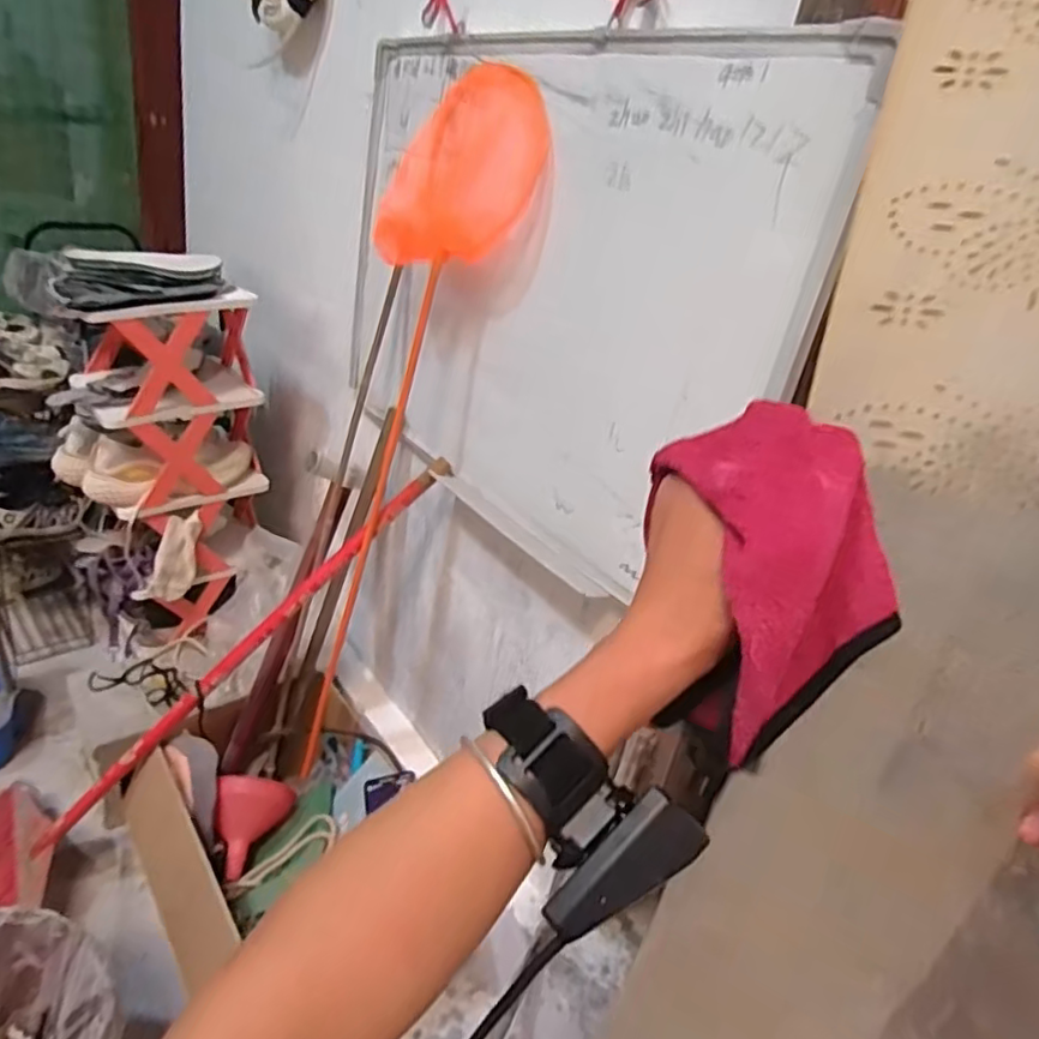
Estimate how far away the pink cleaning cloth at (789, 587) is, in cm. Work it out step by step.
Edges: (751, 401), (749, 765)
Actual size ~ 15.6 cm
Size in the image = sqrt((751 - 749)**2 + (765 - 401)**2) = 364 px
Focal length ~ 730 px
Depth = focal length * actual size / size in the image = 730 * 15.6 / 364 = 31.3 cm
